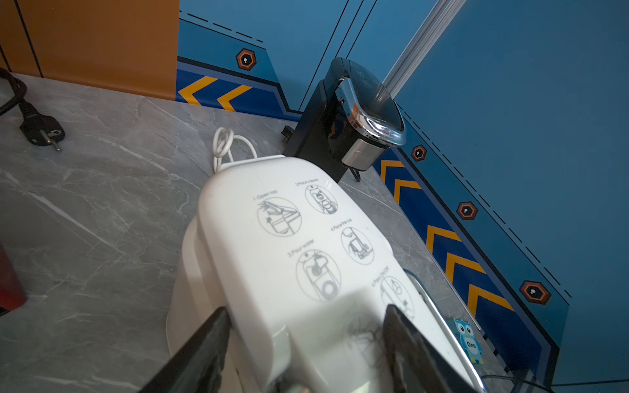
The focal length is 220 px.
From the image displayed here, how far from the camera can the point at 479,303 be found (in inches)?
21.75

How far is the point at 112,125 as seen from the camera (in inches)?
14.63

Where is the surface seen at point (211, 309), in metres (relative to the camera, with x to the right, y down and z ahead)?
(-0.045, 0.051, 0.102)

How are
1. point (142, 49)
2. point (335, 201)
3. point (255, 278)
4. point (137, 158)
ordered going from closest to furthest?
1. point (255, 278)
2. point (335, 201)
3. point (137, 158)
4. point (142, 49)

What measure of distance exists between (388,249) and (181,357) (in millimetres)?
110

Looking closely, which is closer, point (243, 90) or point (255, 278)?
point (255, 278)

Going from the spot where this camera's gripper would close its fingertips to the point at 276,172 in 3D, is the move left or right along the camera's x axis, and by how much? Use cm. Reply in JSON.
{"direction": "left", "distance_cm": 2.0}

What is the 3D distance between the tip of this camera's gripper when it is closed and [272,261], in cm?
2.7

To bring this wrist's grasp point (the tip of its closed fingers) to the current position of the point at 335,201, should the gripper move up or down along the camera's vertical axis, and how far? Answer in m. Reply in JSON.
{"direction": "up", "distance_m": 0.045}

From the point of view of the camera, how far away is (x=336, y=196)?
145 millimetres

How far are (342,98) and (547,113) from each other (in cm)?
46.4

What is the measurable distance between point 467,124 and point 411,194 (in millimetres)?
228

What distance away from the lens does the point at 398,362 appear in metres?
0.09

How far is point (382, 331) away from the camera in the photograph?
0.325 ft

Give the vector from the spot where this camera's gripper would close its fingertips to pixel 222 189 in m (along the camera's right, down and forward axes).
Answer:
(-0.044, -0.052, 0.019)

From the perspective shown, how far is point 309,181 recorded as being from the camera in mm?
143

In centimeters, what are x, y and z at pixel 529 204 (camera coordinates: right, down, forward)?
(48.0, 2.4, 47.4)

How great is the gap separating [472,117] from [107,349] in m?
0.77

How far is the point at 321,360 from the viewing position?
0.08 metres

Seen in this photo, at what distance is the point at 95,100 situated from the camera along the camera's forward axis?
385mm

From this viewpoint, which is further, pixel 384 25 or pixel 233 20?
pixel 384 25

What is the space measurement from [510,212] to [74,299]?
75.9 centimetres

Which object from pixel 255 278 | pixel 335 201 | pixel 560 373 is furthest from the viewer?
pixel 560 373

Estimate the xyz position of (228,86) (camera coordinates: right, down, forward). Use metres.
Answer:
(-0.191, -0.241, 0.530)

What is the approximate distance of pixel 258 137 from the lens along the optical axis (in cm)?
53.0

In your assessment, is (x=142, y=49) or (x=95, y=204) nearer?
(x=95, y=204)

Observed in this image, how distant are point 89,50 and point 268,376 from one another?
0.56 metres
